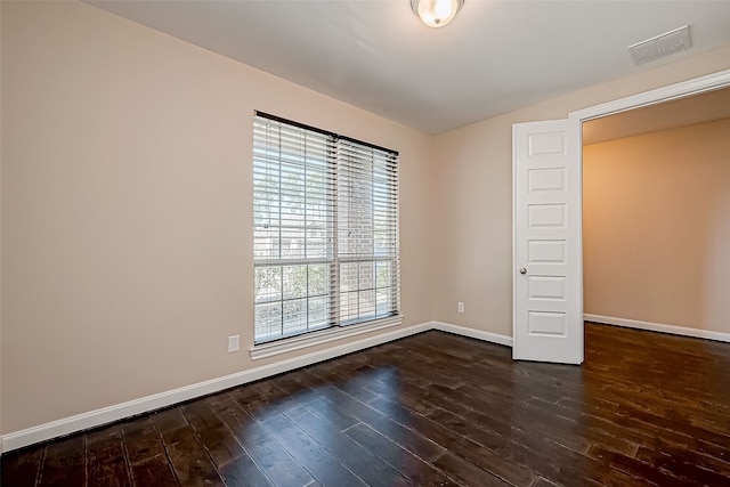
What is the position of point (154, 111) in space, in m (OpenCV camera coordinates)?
(-1.44, -0.91, 2.23)

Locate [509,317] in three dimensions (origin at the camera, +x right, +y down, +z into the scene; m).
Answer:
(1.63, 0.84, 3.67)

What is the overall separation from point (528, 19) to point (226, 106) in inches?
88.1

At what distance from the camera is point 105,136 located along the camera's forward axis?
2.05 meters

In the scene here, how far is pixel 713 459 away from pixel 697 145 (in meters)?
4.00

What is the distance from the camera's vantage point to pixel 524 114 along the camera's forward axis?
3520 millimetres

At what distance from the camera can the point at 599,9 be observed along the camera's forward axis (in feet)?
6.68

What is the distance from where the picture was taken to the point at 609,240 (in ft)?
15.3

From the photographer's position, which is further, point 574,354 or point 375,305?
point 375,305

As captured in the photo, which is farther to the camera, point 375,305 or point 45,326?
point 375,305

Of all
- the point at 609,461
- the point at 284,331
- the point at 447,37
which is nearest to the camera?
the point at 609,461

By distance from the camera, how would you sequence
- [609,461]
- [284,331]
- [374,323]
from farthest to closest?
[374,323]
[284,331]
[609,461]

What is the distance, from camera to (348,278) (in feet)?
11.2

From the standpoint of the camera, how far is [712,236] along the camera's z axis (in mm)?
3918

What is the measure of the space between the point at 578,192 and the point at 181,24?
3485mm

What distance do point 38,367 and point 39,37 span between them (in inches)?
74.3

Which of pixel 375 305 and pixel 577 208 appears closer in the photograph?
pixel 577 208

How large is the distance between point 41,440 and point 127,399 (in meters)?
0.41

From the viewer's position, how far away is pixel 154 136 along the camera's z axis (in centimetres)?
223

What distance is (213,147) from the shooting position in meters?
2.49

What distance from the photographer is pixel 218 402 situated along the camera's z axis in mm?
2350

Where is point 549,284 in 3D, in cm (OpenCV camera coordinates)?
(180, 40, 318)

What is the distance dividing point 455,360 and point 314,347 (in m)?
1.39
